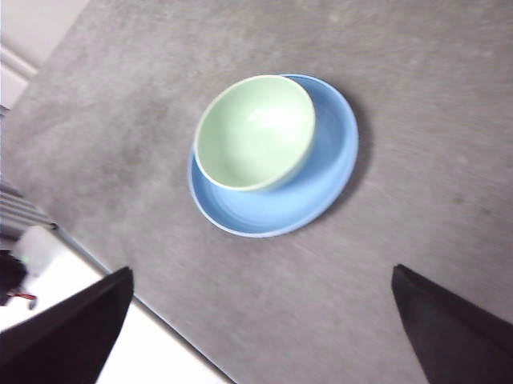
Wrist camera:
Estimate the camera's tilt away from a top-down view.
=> 31 deg.
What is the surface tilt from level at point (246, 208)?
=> 12 deg.
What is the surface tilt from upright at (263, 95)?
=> 22 deg.
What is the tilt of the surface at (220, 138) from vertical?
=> 31 deg.
